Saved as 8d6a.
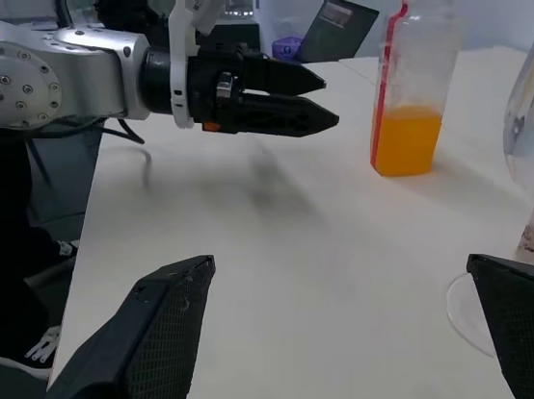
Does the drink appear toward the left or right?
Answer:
right
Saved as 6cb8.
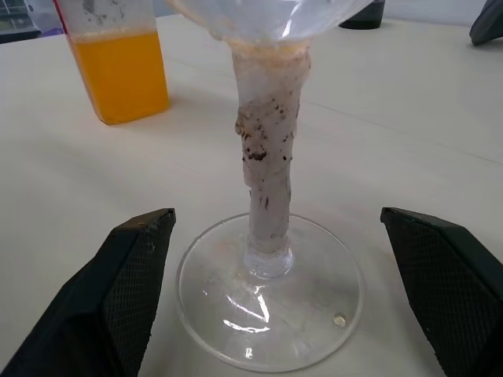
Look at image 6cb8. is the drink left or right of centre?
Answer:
left
